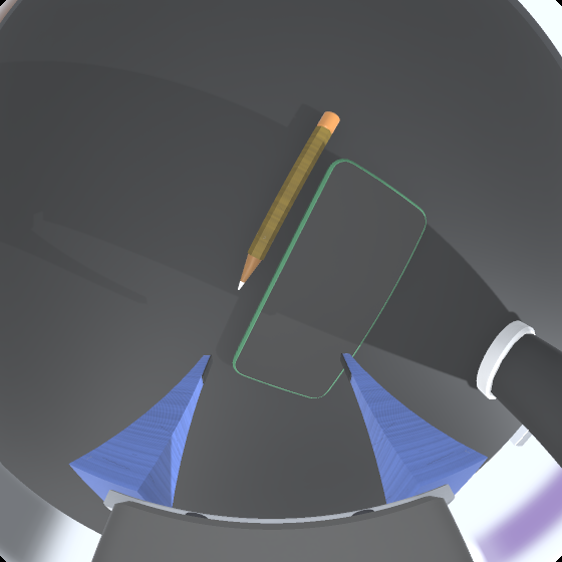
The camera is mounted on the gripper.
In the photo, the phone @ column 330, row 281 is found to the right of the gripper.
From the current fingertip position, the pencil @ column 289, row 193 is reached by moving 0.01 m right, 0.08 m up and 0.02 m forward.
Pixel column 454, row 325 sits 0.15 m from the gripper's fingertips.
